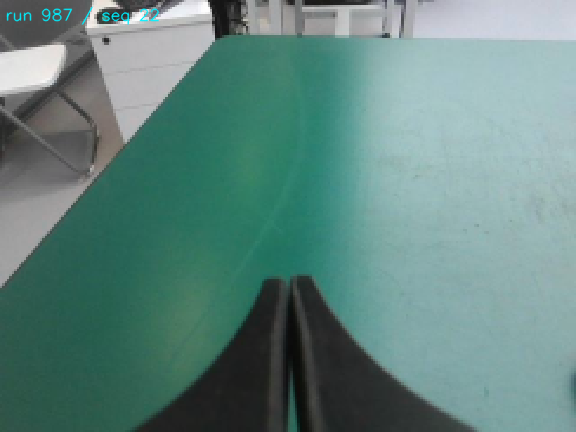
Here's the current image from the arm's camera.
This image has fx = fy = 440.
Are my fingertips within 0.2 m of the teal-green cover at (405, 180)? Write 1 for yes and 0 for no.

0

